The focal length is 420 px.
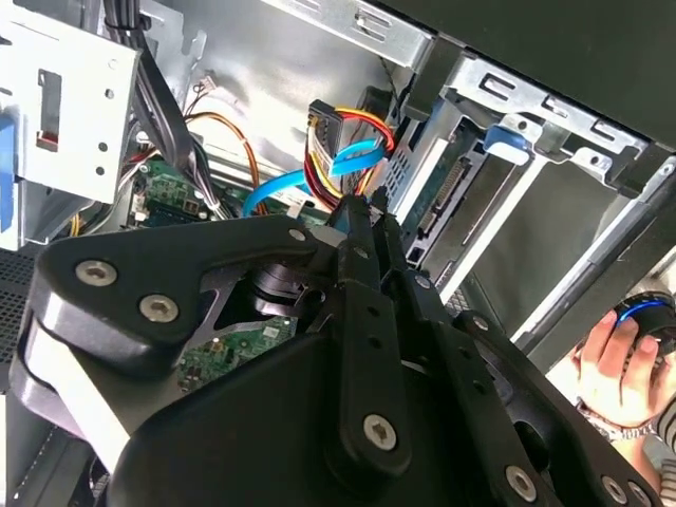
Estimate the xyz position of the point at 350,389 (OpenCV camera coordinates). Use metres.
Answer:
(0.002, 0.022, 0.068)

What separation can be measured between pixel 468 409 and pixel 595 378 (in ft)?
1.377

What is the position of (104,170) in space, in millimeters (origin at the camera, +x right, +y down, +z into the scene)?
(-87, -31, 157)

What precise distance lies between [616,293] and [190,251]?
182 millimetres

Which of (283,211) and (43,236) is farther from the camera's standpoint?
(283,211)

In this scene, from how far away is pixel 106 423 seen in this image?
62mm

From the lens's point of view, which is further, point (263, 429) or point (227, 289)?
point (227, 289)

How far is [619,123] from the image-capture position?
14.3 centimetres

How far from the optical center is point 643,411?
407 millimetres

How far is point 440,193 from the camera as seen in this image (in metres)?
0.180

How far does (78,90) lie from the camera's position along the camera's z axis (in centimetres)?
14.1

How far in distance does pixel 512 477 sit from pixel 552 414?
0.037m

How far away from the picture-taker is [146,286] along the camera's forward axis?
7.3 centimetres

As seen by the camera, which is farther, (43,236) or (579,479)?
(43,236)

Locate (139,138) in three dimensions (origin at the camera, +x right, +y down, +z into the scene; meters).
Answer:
(-0.123, -0.071, 0.261)

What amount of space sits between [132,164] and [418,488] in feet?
0.958

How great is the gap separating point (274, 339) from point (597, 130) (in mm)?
327

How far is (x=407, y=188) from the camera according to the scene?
0.608ft

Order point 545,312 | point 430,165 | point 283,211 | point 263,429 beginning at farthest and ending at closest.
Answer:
1. point 283,211
2. point 545,312
3. point 430,165
4. point 263,429

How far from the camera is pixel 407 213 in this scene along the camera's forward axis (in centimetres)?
18.9

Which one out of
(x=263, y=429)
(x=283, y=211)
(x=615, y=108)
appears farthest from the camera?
(x=283, y=211)

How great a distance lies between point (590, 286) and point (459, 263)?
56mm

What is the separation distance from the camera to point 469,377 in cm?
8.6
